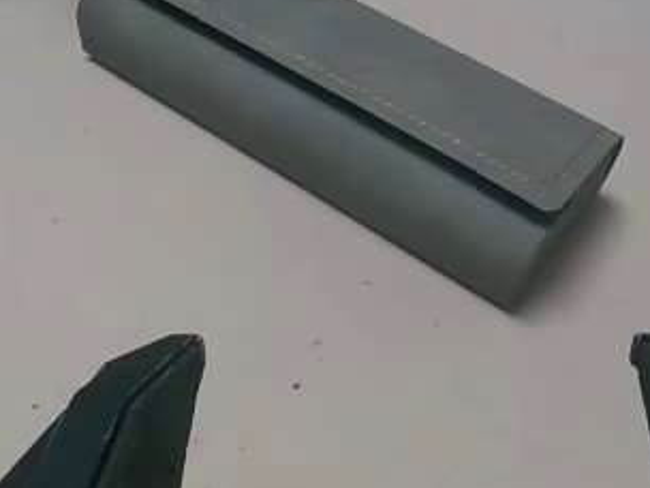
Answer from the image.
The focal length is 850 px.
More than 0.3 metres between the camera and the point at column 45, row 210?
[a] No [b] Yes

a

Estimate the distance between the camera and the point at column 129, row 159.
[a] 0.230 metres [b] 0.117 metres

a

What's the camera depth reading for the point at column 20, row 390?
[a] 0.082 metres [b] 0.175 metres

b

